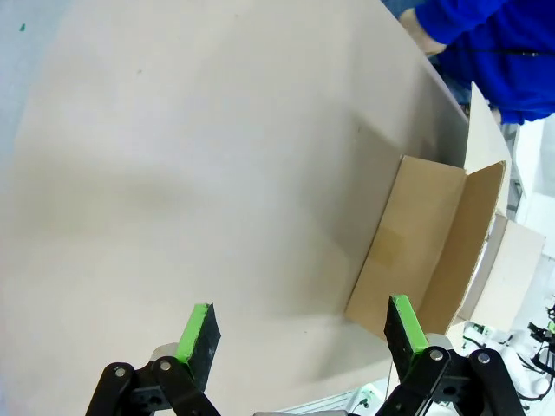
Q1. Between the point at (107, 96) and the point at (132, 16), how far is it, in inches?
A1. Going straight from the point at (132, 16) to the point at (107, 96) covers 2.6 inches.

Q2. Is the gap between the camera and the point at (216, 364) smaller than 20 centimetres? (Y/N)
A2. N.

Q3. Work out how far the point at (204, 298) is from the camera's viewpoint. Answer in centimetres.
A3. The camera sees the point at (204, 298) at a depth of 29.9 centimetres.

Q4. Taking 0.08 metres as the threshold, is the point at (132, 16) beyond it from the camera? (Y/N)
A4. Y.

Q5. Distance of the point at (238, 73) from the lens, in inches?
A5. Seen from the camera, the point at (238, 73) lies at a depth of 10.1 inches.

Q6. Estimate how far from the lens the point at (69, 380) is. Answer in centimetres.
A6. From the viewpoint of this photo, the point at (69, 380) is 23.0 centimetres away.

